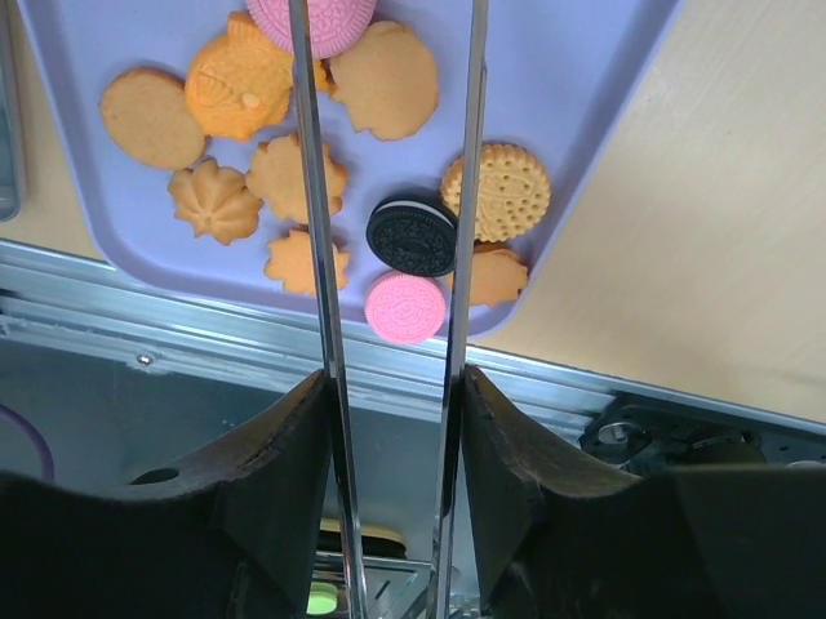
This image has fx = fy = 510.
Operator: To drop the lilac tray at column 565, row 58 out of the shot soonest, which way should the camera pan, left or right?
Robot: left
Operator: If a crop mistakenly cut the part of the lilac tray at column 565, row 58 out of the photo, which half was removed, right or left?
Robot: right
